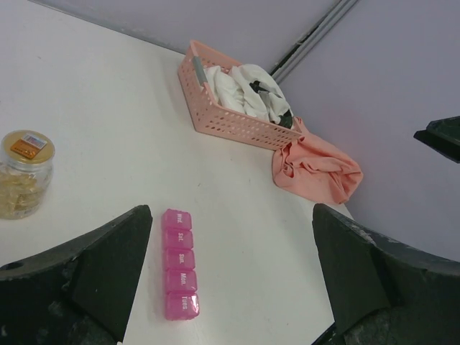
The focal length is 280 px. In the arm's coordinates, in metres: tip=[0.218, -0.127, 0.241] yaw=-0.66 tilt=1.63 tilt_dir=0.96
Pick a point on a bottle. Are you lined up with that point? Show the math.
Bottle: at (26, 150)
Where the gripper would land if lowered straight down: (94, 320)
Gap right in the picture ≈ -0.120 m
Gap up in the picture ≈ 0.094 m
Picture right, in the arm's axes = (cos(yaw), sin(yaw)) = (cos(-0.66), sin(-0.66)) = (0.790, -0.613)
Picture up, in the arm's axes = (-sin(yaw), cos(yaw)) = (0.613, 0.790)
Move = gap right * picture right + gap up * picture up = -0.120 * (0.790, -0.613) + 0.094 * (0.613, 0.790) = (-0.037, 0.148) m
New position = tip + move = (0.218, -0.127) + (-0.037, 0.148) = (0.181, 0.021) m
Distance to move = sqrt((-0.037)^2 + 0.148^2) = 0.153 m
Lined up (within 0.02 m)? 0.153 >= 0.02, so no
